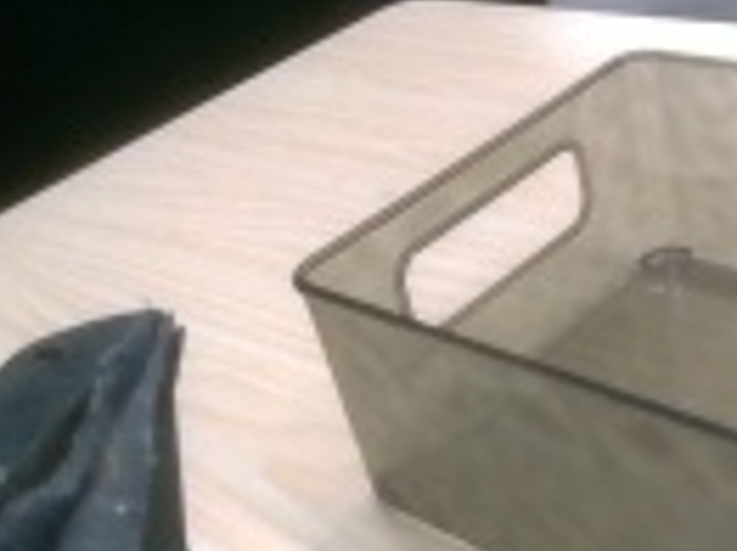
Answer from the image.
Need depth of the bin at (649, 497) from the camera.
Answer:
Depth: 10.0 in.
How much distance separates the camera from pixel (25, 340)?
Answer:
It's 19.9 in away.
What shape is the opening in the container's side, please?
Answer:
It is an elongated slot with rounded corners.
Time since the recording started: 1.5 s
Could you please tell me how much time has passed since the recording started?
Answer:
1.5 seconds have passed since the recording started.
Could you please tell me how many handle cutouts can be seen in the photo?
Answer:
One handle cutout can be seen.
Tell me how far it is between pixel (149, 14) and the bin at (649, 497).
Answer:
53.1 in or so.
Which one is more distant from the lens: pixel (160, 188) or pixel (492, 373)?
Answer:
It's pixel (160, 188).
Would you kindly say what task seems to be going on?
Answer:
Possibly reaching toward an empty container
